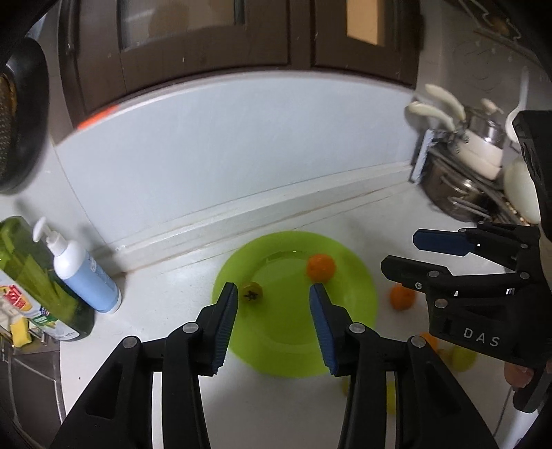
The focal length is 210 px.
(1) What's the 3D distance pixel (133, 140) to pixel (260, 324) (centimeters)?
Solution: 28.4 centimeters
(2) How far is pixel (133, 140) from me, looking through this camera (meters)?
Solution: 0.203 meters
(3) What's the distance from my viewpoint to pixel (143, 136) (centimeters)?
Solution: 20.8 centimeters
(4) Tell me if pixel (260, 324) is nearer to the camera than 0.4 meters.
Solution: yes
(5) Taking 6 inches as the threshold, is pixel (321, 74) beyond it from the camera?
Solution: yes
